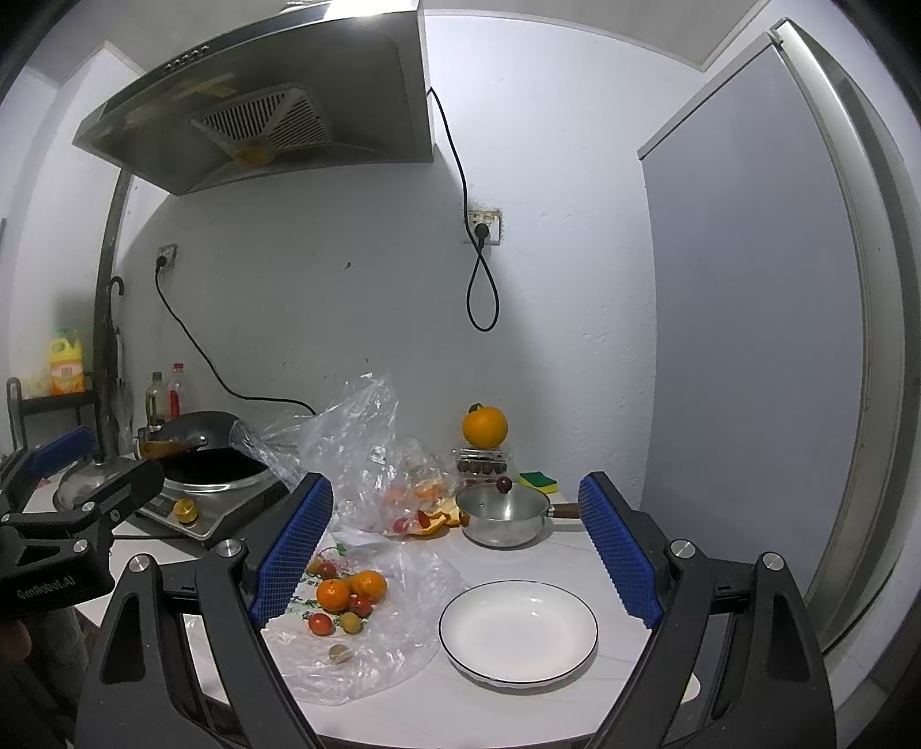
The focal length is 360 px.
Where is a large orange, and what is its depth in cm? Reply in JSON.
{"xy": [484, 427], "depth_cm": 72.2}
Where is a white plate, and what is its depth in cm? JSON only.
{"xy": [506, 633], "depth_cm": 33.1}
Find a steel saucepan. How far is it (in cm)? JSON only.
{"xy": [490, 508], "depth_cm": 62.2}
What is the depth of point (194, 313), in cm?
83.7
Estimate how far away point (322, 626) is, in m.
0.311
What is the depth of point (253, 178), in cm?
81.4
